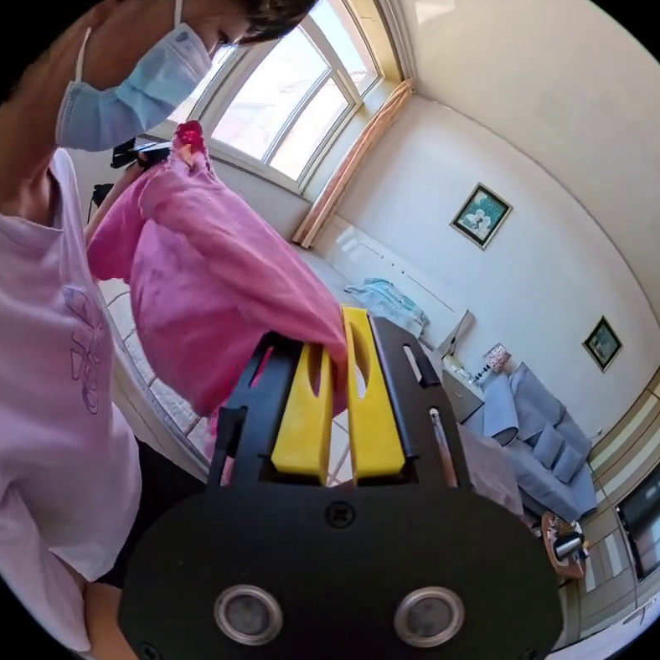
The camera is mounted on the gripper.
**Question:** Tell me how far into the scene point <461, 364> sits, measured from the camera. Answer in m. Number only.
**Answer:** 2.21

**Question:** what depth is point <427, 275> at
Answer in m. Number only.
**Answer:** 2.23

**Question:** What depth does the camera see point <470, 289> at, in m? Number only.
**Answer:** 2.09

